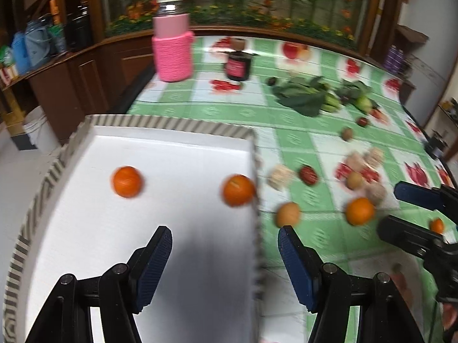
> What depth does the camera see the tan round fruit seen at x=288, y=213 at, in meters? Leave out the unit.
0.178
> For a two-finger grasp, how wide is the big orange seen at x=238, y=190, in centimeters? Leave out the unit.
3.2
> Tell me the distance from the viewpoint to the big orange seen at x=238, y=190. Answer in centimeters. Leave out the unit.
18.0
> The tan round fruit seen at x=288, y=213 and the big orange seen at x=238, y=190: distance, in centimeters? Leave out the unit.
5.3
